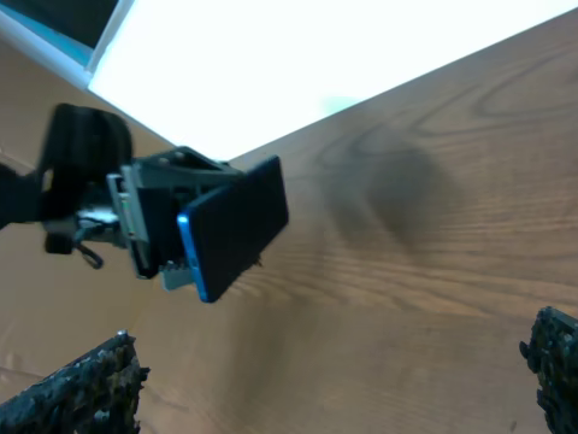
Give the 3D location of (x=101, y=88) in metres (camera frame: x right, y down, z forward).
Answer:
(-0.428, -0.295, 0.930)

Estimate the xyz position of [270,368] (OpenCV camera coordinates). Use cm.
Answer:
(-2.2, 18.9, 49.2)

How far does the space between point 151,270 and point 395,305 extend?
237mm

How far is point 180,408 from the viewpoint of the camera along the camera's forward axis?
61.1 cm

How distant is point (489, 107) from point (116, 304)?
2.896ft

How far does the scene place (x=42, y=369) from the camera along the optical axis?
866 millimetres

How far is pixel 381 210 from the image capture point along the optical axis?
481mm

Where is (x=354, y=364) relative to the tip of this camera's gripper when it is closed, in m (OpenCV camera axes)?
(0.060, 0.116, 0.299)

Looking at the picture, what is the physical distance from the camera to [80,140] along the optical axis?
37.9 centimetres

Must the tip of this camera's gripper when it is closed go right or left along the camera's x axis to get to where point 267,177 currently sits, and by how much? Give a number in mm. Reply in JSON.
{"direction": "left", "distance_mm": 26}

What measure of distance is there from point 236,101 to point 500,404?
2.228 feet

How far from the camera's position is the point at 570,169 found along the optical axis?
1.041 feet

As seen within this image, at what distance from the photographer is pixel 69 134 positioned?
1.243 ft

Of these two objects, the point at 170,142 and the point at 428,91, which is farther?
the point at 170,142

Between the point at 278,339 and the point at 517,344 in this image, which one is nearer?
the point at 517,344

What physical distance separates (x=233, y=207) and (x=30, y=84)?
81.9cm

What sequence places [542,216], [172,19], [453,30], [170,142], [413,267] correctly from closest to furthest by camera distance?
[542,216]
[413,267]
[453,30]
[172,19]
[170,142]

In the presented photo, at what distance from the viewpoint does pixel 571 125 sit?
337 millimetres

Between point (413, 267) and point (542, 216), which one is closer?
point (542, 216)

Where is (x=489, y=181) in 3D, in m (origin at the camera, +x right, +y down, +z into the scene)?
(0.202, -0.036, 0.377)

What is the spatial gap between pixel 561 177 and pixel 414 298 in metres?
0.17

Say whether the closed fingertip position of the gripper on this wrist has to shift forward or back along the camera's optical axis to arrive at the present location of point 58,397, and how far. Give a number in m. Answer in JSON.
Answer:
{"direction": "back", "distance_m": 0.022}

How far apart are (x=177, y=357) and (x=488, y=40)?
0.68m

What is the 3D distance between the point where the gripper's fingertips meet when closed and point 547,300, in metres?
0.27

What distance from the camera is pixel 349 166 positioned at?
0.58 metres

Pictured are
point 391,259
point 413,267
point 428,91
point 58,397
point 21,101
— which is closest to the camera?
point 58,397

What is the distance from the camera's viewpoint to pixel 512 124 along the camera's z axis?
0.39m
